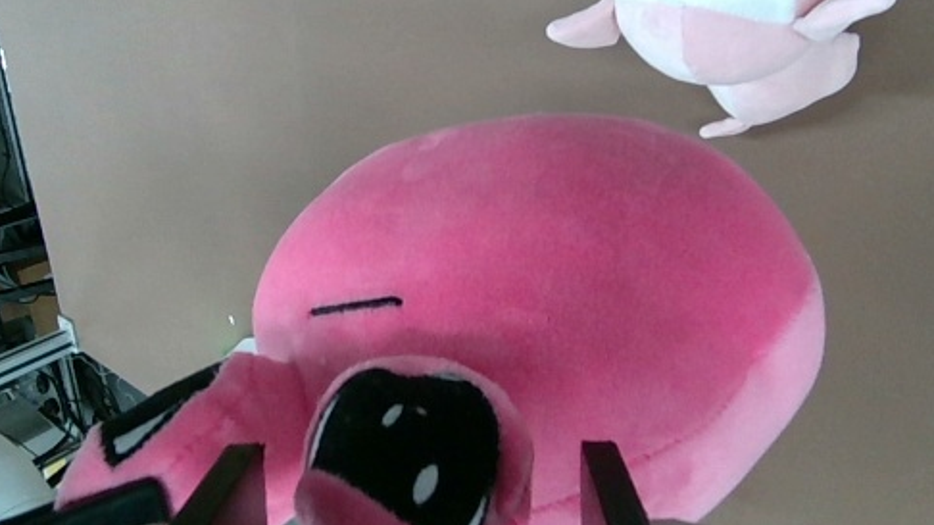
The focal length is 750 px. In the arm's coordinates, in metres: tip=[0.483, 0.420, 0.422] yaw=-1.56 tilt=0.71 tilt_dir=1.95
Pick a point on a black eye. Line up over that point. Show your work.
Black eye: at (408, 456)
Where the gripper would land: (420, 470)
Gap right in the image ≈ -0.002 m
Gap up in the image ≈ 0.004 m
Image right, in the arm's axes = (cos(yaw), sin(yaw)) = (cos(-1.56), sin(-1.56)) = (0.011, -1.000)
Image up, in the arm's axes = (-sin(yaw), cos(yaw)) = (1.000, 0.011)
Move = gap right × image right + gap up × image up = -0.002 × (0.011, -1.000) + 0.004 × (1.000, 0.011) = (0.004, 0.002) m
Target = tip + move = (0.483, 0.420) + (0.004, 0.002) = (0.487, 0.422) m
Length of the move = √(0.004² + 0.002²) = 0.004 m
Lined up before the move (within 0.02 m)? 0.004 < 0.02, so yes
